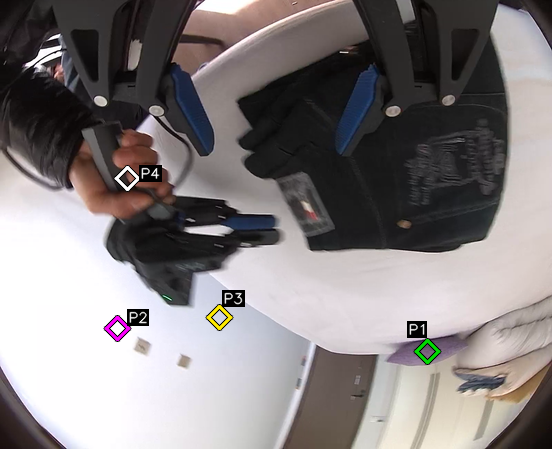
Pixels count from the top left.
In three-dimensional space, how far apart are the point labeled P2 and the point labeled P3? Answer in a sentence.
The distance of the point labeled P2 from the point labeled P3 is about 90.5 centimeters.
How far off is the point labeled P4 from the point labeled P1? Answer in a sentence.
The actual distance between the point labeled P1 and the point labeled P4 is close to 133.4 centimeters.
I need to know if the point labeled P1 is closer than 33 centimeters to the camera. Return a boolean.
false
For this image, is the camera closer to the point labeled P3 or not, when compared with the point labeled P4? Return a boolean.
false
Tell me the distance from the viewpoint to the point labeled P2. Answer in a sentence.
The image puts the point labeled P2 at a depth of 86.7 centimeters.
